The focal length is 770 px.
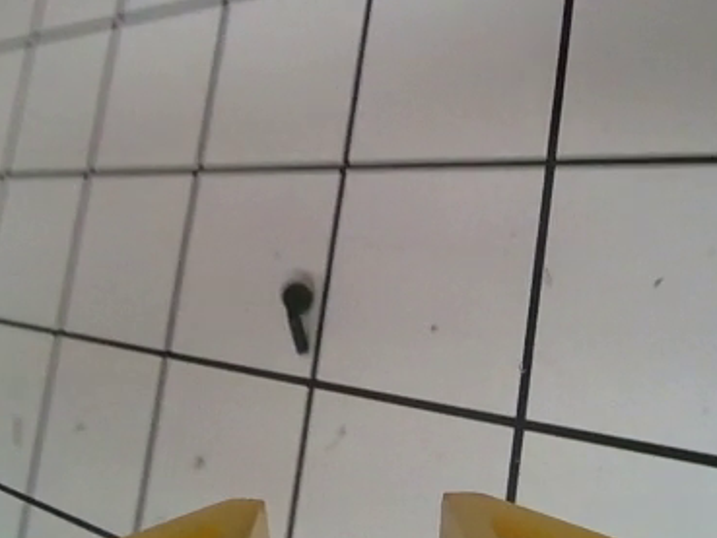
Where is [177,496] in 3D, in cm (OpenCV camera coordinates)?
(-9.1, 11.4, 38.3)

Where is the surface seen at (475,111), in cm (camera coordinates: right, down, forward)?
(4.9, -6.6, 32.1)

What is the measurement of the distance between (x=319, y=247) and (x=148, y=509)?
0.165 meters

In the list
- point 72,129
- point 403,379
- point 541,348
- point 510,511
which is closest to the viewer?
point 510,511

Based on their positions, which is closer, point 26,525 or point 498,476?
point 498,476

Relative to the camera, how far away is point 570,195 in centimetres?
29.2

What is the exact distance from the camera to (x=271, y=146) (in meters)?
0.386

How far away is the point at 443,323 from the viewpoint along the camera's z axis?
1.028 feet

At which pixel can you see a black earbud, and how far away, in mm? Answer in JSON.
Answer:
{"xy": [296, 313], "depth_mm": 349}

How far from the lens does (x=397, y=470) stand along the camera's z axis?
315 mm

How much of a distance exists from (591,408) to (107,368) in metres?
0.273

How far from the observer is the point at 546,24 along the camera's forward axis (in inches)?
12.15

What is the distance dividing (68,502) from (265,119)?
0.795ft

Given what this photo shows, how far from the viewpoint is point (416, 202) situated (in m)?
0.330

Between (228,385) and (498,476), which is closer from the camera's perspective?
(498,476)

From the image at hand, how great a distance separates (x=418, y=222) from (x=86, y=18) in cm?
31.0

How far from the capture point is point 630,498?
0.262 metres

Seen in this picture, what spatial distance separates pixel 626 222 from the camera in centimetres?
27.8

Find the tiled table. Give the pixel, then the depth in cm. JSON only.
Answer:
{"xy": [688, 32], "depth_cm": 27.6}
